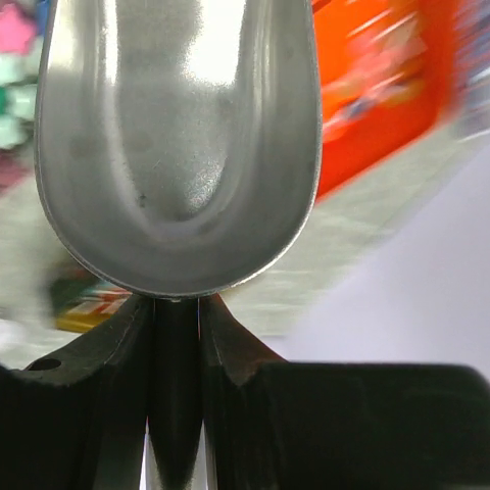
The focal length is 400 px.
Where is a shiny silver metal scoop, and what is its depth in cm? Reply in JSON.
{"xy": [178, 128], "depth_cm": 13.2}
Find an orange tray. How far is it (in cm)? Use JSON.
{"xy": [386, 128], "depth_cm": 36.5}
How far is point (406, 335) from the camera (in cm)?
63.3
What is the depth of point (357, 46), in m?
0.312
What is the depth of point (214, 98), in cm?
13.1
